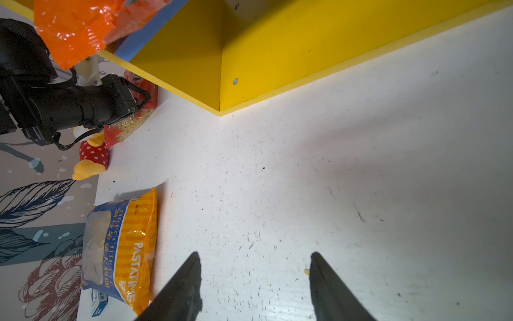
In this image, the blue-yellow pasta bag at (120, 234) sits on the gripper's left.
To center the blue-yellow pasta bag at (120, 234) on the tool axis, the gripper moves 230 millimetres left and 162 millimetres down.
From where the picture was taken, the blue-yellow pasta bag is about 309 millimetres away.
